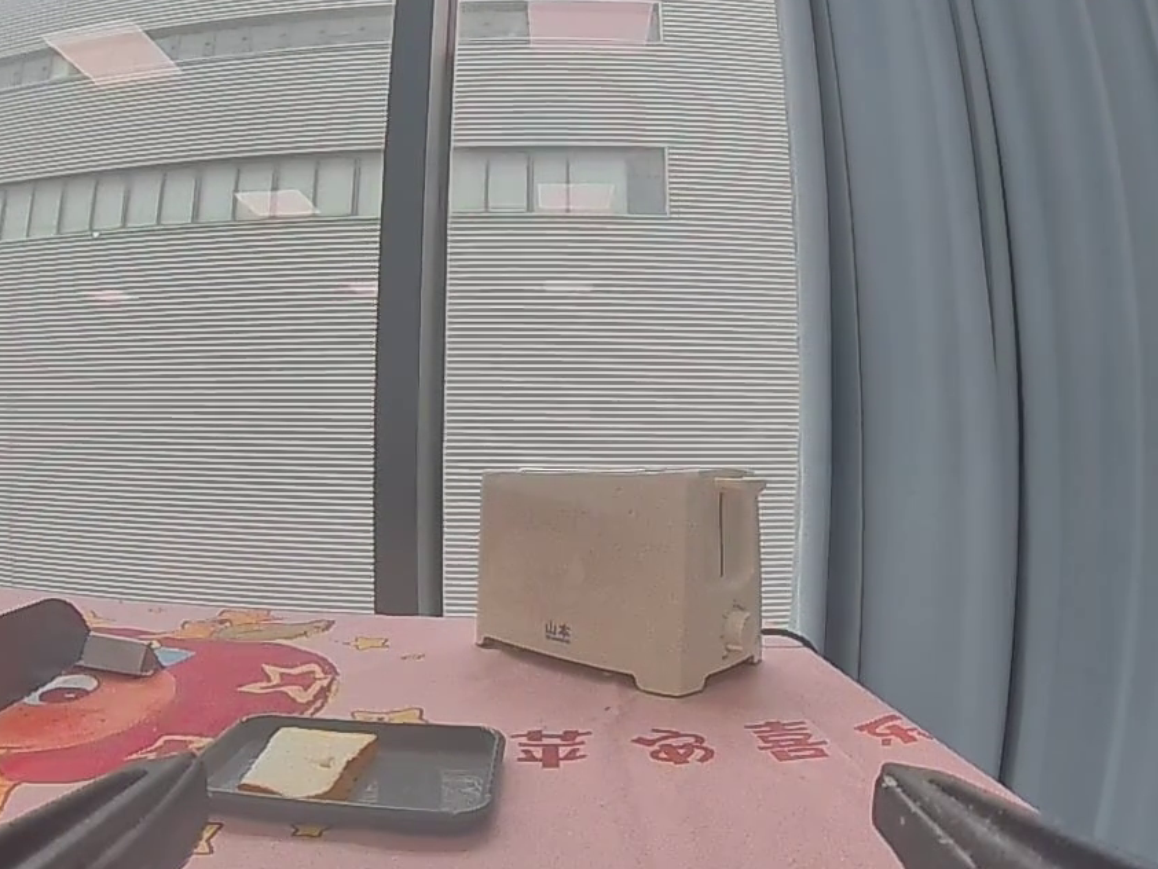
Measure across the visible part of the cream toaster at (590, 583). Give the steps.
True span ≈ 24.2 cm
Endpoints: (477, 583), (761, 583)
Apparent span = 761 - 477 = 284 px
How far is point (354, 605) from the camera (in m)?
1.083
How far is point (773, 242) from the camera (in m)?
1.083
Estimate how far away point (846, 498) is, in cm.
89.7
